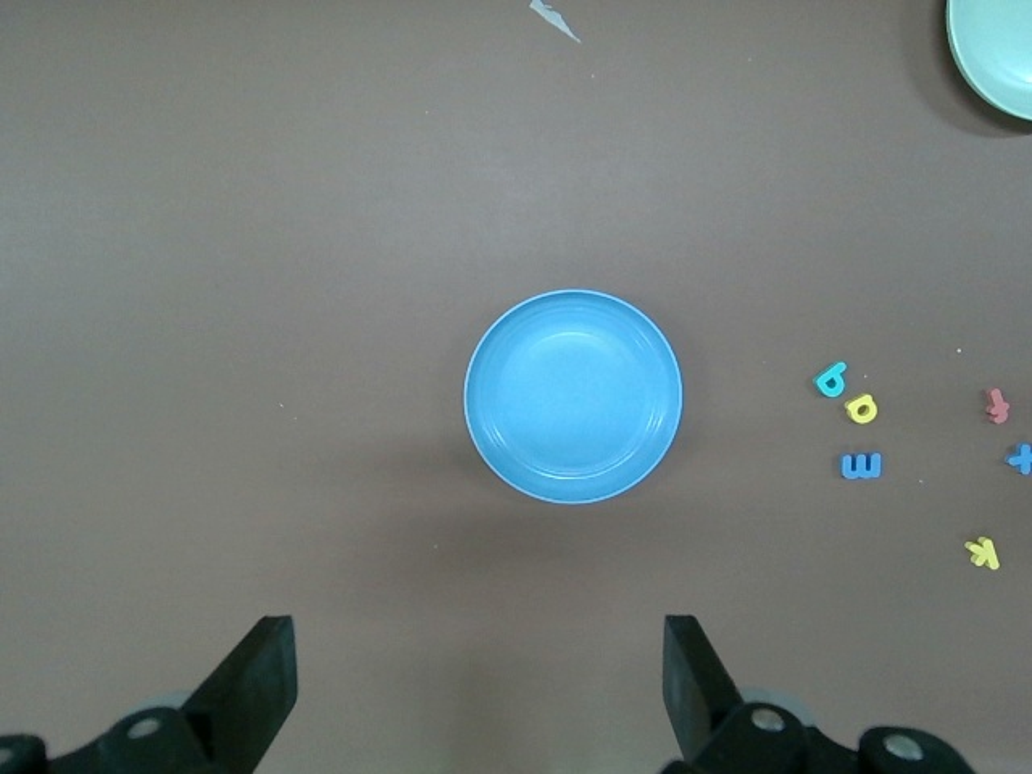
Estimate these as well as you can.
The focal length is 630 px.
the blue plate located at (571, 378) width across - 19.6 cm
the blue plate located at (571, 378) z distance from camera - 58.4 cm
